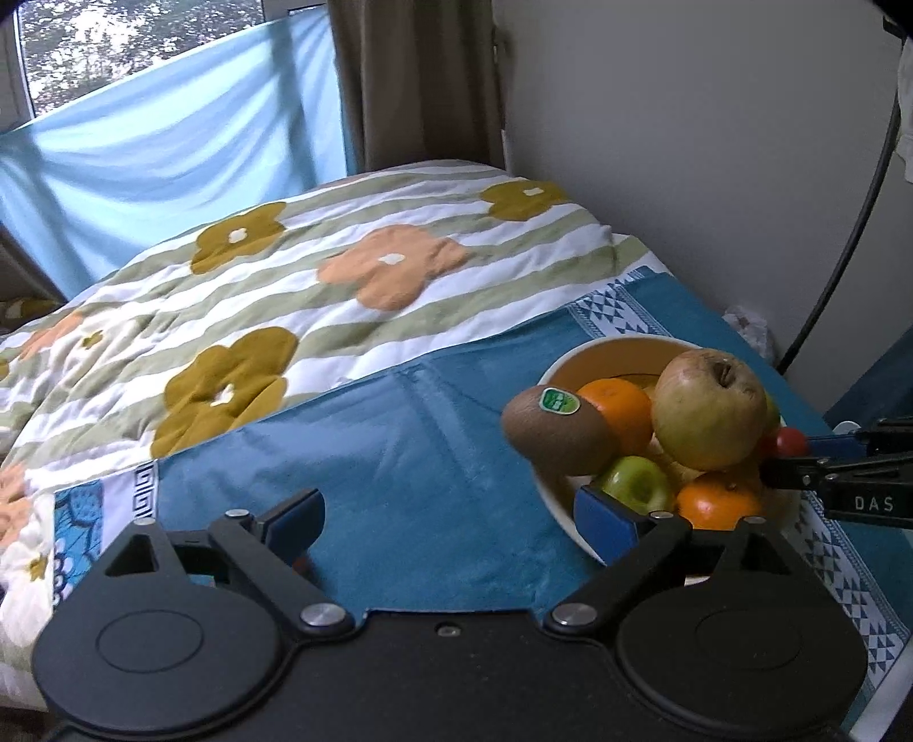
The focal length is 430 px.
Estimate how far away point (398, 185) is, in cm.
101.9
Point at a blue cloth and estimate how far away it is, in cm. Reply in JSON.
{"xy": [235, 124], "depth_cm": 105.1}
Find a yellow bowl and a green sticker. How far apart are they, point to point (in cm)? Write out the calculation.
Yellow bowl: at (638, 359), depth ≈ 31.0 cm
Green sticker: at (562, 403), depth ≈ 21.9 cm
Difference in the image plane ≈ 9.5 cm
Depth difference = 31.0 - 21.9 = 9.1 cm
Total distance = √(difference in the image plane² + depth difference²) = √(9.5² + 9.1²) = 13.2 cm
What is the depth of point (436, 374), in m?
0.335
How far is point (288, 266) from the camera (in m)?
0.813
